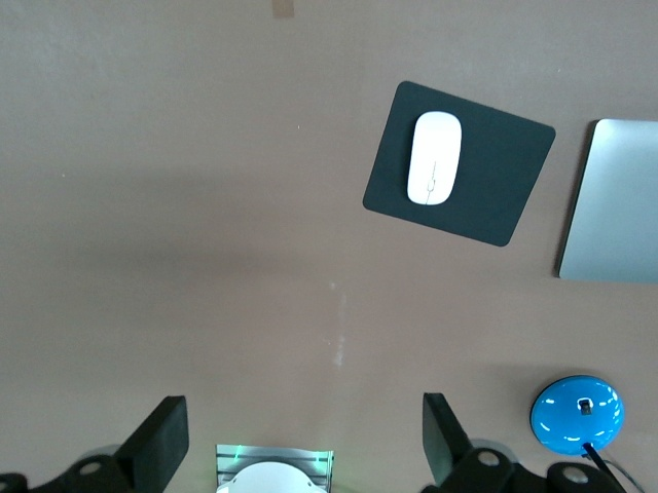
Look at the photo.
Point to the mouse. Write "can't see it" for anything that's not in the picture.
(x=433, y=157)
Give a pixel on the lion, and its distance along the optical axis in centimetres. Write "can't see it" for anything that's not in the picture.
can't see it
